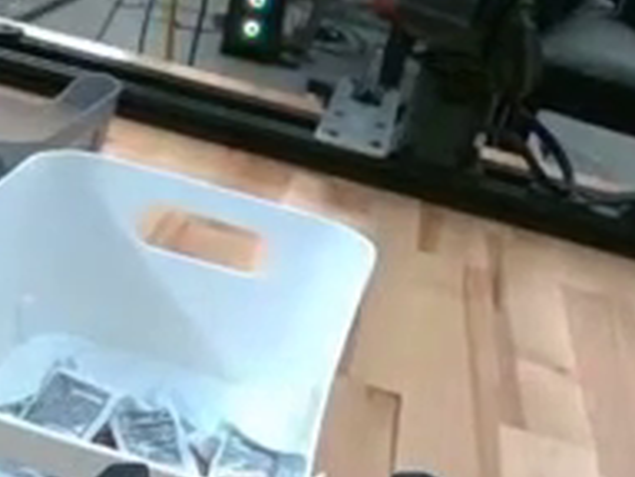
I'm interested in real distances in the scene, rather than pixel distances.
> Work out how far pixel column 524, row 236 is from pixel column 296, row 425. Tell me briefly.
Roughly 34.4 cm in a straight line.
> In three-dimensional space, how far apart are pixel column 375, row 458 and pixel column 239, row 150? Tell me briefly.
Approximately 36.8 cm.
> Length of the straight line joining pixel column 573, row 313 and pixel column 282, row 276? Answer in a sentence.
I'd say 26.7 cm.
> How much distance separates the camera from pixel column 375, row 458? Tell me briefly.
Looks like 47.8 cm.
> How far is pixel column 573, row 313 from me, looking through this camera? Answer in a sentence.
That's 66.2 cm.
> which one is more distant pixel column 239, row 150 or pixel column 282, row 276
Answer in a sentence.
Pixel column 239, row 150 is further away.
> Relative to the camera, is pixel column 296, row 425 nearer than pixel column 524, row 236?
yes
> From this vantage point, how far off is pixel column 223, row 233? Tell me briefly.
Roughly 45.4 cm.
